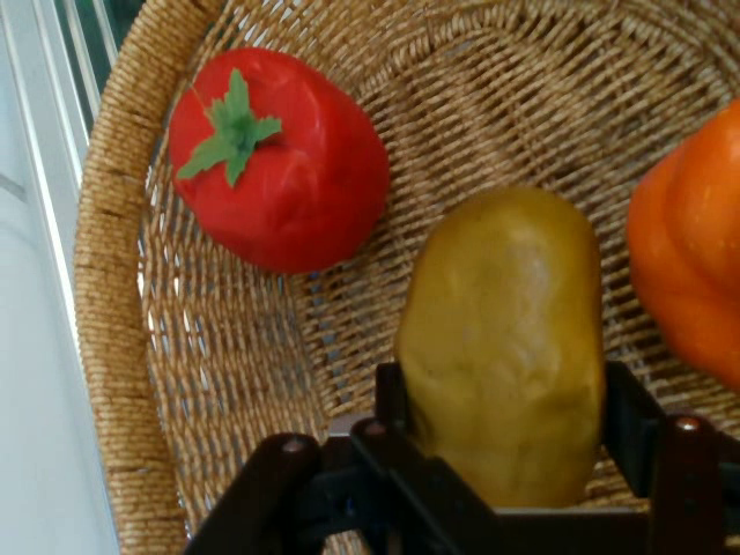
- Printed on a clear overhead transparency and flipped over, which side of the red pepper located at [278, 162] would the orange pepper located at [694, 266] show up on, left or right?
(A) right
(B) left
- (B) left
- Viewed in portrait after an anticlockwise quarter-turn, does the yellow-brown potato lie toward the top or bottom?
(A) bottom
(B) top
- (B) top
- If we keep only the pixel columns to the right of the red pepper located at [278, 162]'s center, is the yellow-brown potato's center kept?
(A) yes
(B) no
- (A) yes
